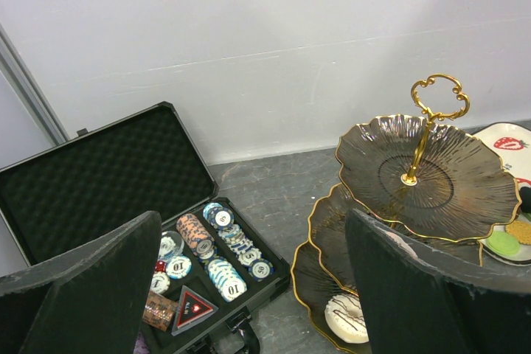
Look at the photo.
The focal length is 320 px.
**Question:** Along the line the hand is pointing, how far ahead of the fingertips does the donut near (343,310) lie?
(a) 9 cm
(b) 5 cm
(c) 3 cm
(d) 14 cm
**Answer:** b

**Question:** Sideways, where's the donut near (343,310) compared to the fingertips?
(a) left by 12 cm
(b) right by 12 cm
**Answer:** b

**Question:** In which direction and by how much should the end effector translate sideways to align with the white chip near (180,265)?
(a) right by 12 cm
(b) left by 12 cm
**Answer:** b

**Question:** For this image, determine the depth of the white chip near (180,265).
(a) 50 cm
(b) 19 cm
(c) 31 cm
(d) 81 cm
**Answer:** a

